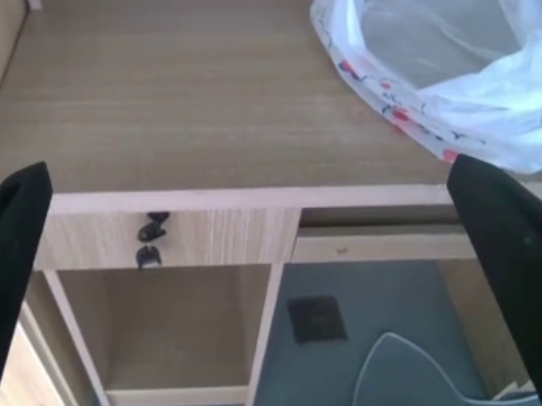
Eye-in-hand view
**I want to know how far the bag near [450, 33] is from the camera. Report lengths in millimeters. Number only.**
658

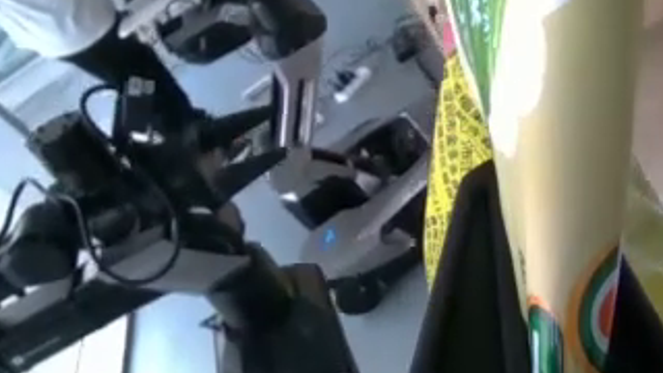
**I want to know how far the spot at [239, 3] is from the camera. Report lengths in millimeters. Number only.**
1646

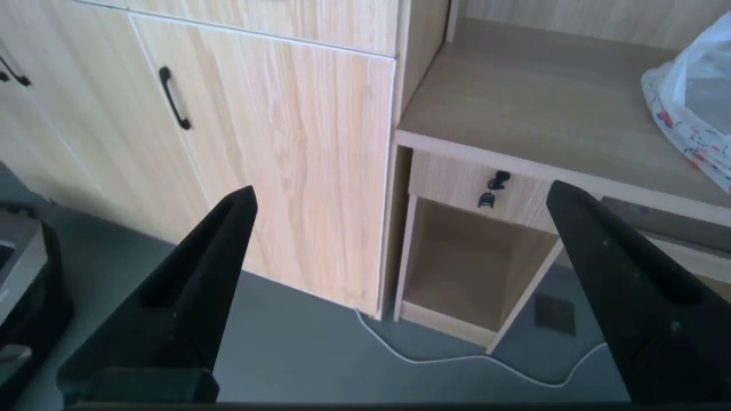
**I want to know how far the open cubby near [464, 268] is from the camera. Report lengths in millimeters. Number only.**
1069

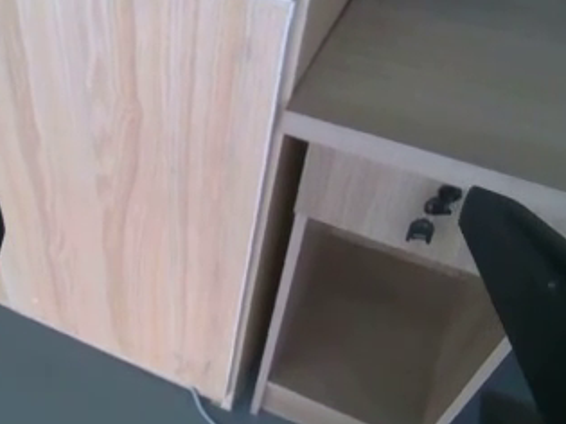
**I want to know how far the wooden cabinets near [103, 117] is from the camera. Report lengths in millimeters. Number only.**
660

